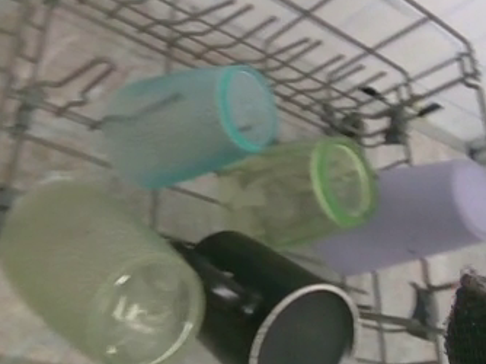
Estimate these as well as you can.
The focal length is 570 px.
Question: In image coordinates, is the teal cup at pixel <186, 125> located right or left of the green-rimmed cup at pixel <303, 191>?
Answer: left

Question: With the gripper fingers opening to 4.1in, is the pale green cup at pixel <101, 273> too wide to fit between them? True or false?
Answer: false

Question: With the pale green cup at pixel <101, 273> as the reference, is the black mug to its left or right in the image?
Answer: right

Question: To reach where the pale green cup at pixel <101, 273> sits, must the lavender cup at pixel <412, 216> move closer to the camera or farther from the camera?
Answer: closer

